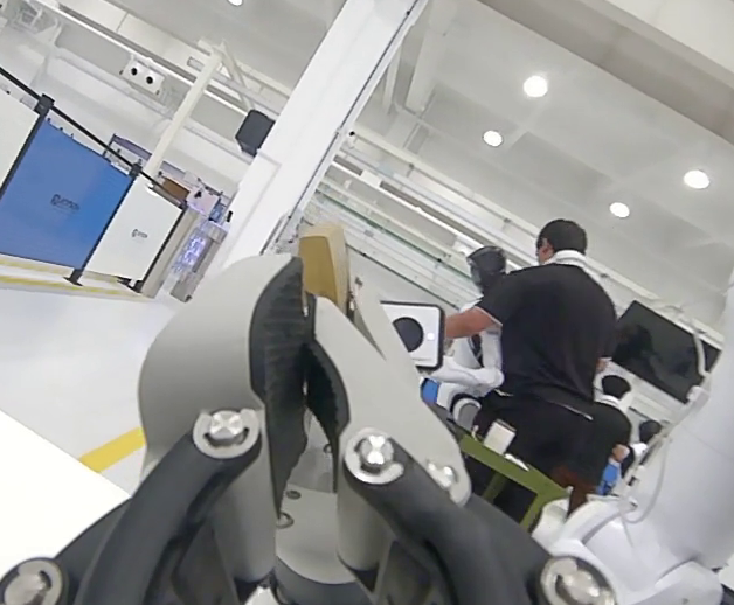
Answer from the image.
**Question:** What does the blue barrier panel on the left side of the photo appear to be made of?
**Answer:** Fabric or flexible sheeting

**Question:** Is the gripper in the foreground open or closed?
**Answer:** The gripper appears to be closed or nearly closed, as its fingers are close together.

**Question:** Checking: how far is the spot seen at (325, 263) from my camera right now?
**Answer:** 0.16 m

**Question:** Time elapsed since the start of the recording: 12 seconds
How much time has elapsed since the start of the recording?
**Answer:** The elapsed time since the start of the recording is 12 seconds.

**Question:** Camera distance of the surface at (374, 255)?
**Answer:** 7.53 m

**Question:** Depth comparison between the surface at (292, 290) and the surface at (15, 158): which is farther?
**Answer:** The surface at (15, 158)

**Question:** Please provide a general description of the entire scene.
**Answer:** The photo shows a tilted view of a bright indoor facility with white walls, a white ceiling and round ceiling lights, with a grey and black gripper in the foreground. On the right, a person in a dark short-sleeved shirt stands with their back to the camera beside a white humanoid robot with a dark head. Blue and white barrier panels stand on the left, and a dark screen is visible on the right.

